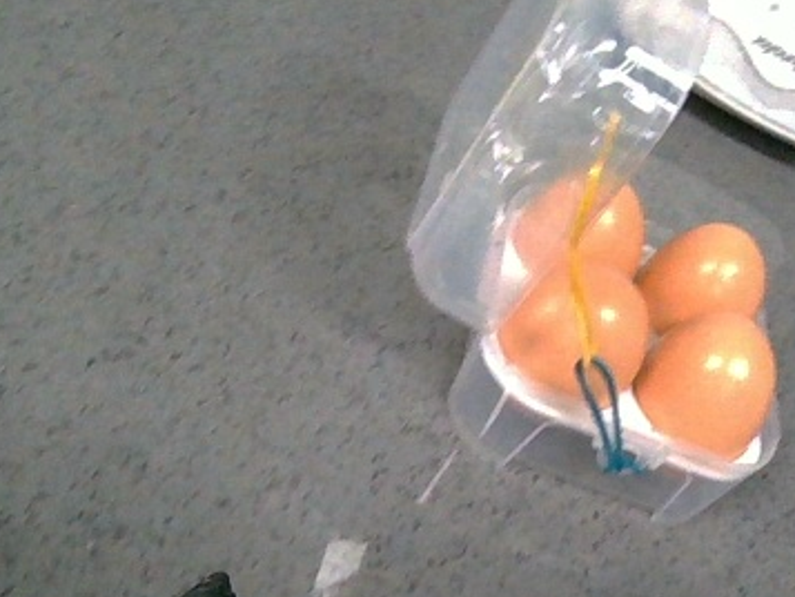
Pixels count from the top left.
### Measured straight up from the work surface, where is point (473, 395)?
Its height is 1.9 centimetres.

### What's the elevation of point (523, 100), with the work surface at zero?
It's 11.0 centimetres up.

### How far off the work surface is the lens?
The camera is at 20.3 centimetres.

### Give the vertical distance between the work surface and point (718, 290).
It's 5.5 centimetres up.

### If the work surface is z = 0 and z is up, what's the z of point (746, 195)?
Its height is 0.0 centimetres.

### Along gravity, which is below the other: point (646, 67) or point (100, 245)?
Point (100, 245) is lower.

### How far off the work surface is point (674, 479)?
Its height is 2.4 centimetres.

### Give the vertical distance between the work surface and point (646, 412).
It's 3.7 centimetres up.

